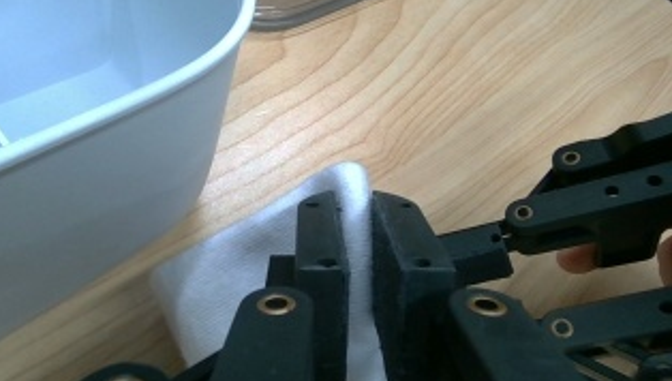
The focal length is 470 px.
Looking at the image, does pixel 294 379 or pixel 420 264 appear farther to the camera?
pixel 420 264

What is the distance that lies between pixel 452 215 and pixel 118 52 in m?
0.207

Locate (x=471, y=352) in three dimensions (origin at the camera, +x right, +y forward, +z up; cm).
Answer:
(1.8, 6.3, -2.2)

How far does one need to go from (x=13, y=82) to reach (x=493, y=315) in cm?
25.2

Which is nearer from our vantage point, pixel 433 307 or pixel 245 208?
pixel 433 307

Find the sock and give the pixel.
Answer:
(212, 270)

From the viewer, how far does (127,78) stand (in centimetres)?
25.0

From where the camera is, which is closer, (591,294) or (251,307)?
(251,307)

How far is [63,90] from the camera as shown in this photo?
0.240m

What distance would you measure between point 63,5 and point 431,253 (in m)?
0.224

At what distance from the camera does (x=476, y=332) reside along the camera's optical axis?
0.215ft

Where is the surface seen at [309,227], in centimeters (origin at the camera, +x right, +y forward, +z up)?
(-0.6, 9.5, -0.8)

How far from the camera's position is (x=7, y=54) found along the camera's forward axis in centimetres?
21.5

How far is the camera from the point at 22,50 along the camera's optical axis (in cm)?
21.8

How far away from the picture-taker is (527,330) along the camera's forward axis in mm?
66

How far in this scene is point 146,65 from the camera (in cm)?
23.5

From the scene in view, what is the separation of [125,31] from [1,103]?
0.073 meters

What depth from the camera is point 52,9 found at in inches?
8.52
